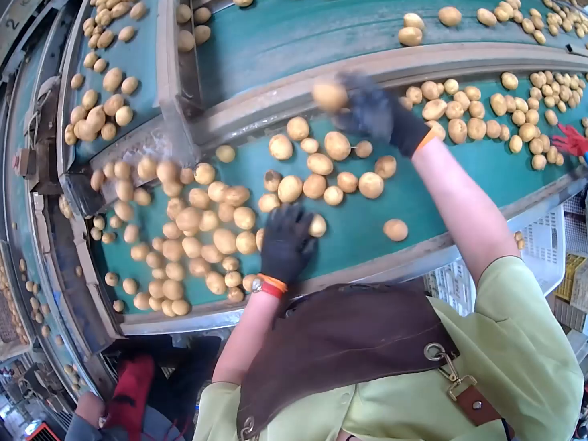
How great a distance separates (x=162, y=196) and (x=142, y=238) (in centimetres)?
15.8

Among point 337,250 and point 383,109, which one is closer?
point 383,109

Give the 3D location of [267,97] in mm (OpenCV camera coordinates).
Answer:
(-60, -262, 479)

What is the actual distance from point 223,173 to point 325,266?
0.355 metres

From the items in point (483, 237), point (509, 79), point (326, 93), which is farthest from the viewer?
point (509, 79)

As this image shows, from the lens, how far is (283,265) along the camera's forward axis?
1.635 ft

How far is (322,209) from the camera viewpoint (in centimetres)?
57.8

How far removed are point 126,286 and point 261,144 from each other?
634mm

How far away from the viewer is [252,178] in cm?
60.6

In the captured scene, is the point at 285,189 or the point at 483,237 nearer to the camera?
the point at 483,237

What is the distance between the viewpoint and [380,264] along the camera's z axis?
22.30 inches

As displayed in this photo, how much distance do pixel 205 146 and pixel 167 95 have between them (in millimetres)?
175

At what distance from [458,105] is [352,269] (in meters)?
0.497

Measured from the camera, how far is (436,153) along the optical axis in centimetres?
32.2

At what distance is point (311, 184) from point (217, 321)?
433 mm

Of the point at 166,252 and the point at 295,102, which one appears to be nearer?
the point at 295,102

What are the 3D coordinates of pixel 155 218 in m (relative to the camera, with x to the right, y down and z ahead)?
(-0.415, -0.002, 0.658)

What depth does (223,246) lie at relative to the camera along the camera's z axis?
581 millimetres

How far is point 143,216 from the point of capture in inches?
25.71

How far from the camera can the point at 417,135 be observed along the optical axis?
0.359 meters

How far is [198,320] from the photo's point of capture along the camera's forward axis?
24.10 inches

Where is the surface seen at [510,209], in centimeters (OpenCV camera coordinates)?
(59.5, -2.2, 48.9)

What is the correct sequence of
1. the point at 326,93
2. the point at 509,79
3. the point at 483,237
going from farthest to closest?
the point at 509,79 > the point at 326,93 > the point at 483,237
